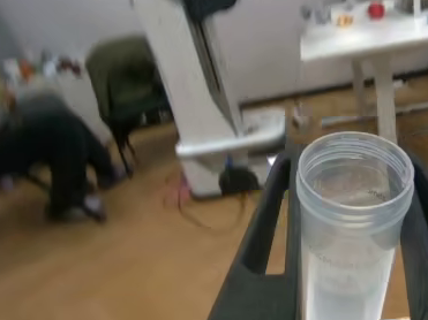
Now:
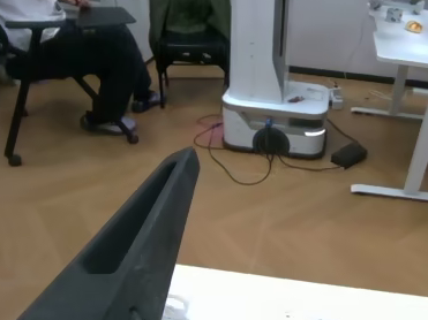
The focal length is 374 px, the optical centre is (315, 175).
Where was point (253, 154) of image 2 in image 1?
[224, 199]
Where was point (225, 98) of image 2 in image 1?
[179, 149]
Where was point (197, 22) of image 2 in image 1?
[143, 85]
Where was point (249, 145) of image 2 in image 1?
[217, 190]
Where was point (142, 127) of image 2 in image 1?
[110, 202]
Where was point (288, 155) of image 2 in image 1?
[260, 189]
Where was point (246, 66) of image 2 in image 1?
[188, 111]
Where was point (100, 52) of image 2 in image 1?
[39, 141]
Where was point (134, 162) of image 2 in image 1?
[103, 242]
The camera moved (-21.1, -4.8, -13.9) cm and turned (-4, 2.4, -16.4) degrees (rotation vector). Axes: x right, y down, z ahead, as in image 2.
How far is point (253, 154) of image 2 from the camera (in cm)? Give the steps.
In image 1: (224, 199)
Lens distortion: small
Corrected for the turn = (224, 199) rotated by (4, -2.4, 16.4) degrees = (208, 144)
Parallax in x = 208 − 253 = -45 px
Pixels from centre = 208 − 315 = -107 px
Depth = (focal length × move right − pixels from centre × move ahead) ÷ parallax = (374 × (-21.1) − (-107) × (-13.9)) ÷ (-45) = (-7891.4 − 1487.3) ÷ (-45) = -9378.7 ÷ (-45) = 208.4 cm
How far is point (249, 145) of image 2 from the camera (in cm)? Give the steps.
In image 1: (217, 190)
Lens distortion: small
Corrected for the turn = (217, 190) rotated by (4, -2.4, 16.4) degrees = (204, 133)
Parallax in x = 204 − 249 = -45 px
Pixels from centre = 204 − 315 = -111 px
Depth = (focal length × move right − pixels from centre × move ahead) ÷ parallax = (374 × (-21.1) − (-111) × (-13.9)) ÷ (-45) = (-7891.4 − 1542.9) ÷ (-45) = -9434.3 ÷ (-45) = 209.7 cm
